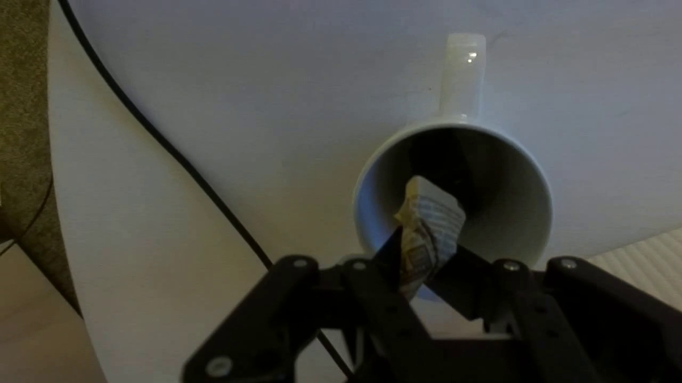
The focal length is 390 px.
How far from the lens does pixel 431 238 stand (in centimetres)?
13.7

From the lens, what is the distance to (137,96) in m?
0.30

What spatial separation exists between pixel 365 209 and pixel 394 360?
0.10m

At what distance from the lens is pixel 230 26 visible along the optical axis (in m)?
0.27

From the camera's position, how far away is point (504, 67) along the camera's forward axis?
0.23 meters

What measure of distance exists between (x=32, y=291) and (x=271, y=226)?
146.6 centimetres

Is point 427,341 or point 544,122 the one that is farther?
point 544,122

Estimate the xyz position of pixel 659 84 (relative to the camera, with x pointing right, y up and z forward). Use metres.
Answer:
(0.176, 0.061, 0.219)

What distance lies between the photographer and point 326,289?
11.2cm

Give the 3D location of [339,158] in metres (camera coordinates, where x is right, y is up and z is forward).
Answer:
(-0.003, 0.025, 0.283)

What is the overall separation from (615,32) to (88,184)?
40.3cm

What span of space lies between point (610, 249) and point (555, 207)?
4.5cm

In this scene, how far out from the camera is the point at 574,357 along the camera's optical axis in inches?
3.07

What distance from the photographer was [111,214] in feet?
1.15

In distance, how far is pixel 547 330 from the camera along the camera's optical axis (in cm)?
8.7

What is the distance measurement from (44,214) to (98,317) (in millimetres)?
1212

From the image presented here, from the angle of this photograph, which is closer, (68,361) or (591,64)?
(591,64)

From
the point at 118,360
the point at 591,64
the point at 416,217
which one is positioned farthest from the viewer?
the point at 118,360

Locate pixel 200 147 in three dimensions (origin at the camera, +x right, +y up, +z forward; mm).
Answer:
(-113, 37, 308)

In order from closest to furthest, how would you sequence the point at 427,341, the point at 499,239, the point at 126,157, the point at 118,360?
1. the point at 427,341
2. the point at 499,239
3. the point at 126,157
4. the point at 118,360

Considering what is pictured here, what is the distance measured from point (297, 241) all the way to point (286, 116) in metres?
0.10

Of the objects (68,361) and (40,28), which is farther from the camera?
(68,361)

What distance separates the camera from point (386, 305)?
0.327ft
